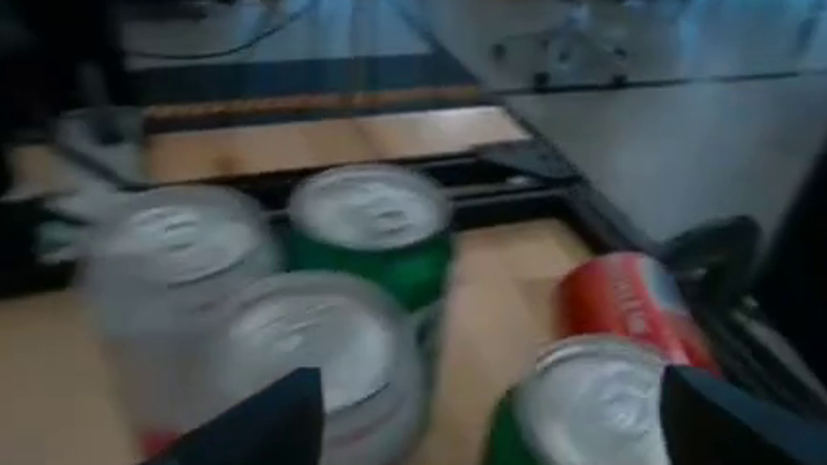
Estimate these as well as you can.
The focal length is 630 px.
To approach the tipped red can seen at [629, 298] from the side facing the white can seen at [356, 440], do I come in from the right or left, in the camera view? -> left
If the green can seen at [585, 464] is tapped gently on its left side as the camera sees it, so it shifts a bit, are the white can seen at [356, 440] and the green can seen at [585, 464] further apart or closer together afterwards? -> further apart
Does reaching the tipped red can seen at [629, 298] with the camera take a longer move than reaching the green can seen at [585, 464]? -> yes
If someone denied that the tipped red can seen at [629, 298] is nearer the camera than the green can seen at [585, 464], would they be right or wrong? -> right
